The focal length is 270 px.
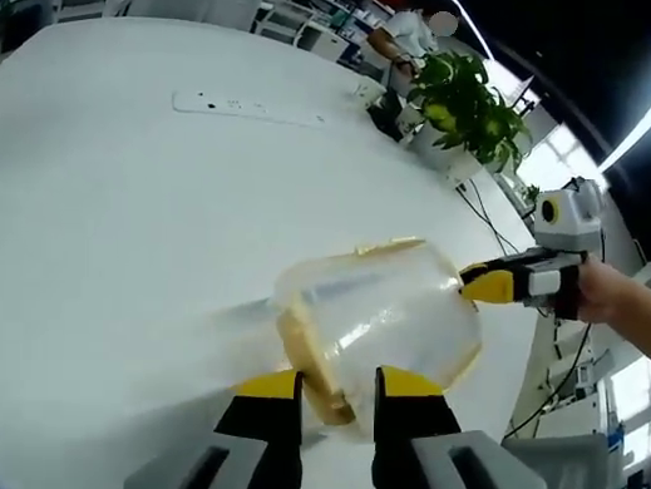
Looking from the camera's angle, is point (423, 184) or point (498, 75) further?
point (498, 75)

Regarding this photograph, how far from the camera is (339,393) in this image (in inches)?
4.05

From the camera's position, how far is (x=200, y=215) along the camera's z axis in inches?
8.10

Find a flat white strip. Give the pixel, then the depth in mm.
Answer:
[247, 105], 345 mm

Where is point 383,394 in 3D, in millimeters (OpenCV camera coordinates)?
(20, 54, 83)

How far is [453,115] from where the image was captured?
0.511m

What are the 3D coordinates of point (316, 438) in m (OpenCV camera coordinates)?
(-0.008, 0.135, 0.150)

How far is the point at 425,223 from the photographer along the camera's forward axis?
426mm

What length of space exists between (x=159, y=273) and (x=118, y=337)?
0.184 ft

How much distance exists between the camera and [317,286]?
0.435ft

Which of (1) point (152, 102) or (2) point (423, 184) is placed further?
(2) point (423, 184)

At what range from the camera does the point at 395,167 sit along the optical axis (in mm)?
501

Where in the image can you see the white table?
[105, 240]

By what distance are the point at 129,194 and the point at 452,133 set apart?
0.626 meters

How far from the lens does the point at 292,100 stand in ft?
1.433

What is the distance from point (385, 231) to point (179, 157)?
26.2cm

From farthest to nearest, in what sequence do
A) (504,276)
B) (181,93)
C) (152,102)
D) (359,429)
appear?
1. (181,93)
2. (152,102)
3. (504,276)
4. (359,429)

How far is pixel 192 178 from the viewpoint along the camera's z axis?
22.2 centimetres

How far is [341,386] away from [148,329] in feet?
0.409
